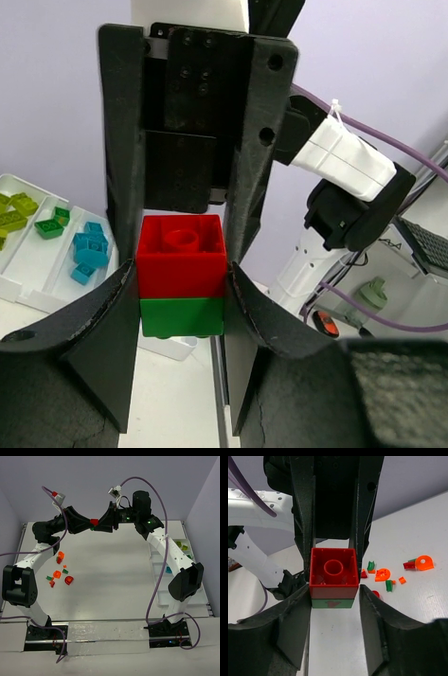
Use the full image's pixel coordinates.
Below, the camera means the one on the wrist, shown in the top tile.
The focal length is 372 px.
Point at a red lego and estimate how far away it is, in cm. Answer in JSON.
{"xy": [180, 257], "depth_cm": 12.9}
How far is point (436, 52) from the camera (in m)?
0.709
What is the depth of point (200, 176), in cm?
20.9
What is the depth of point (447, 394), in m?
0.031
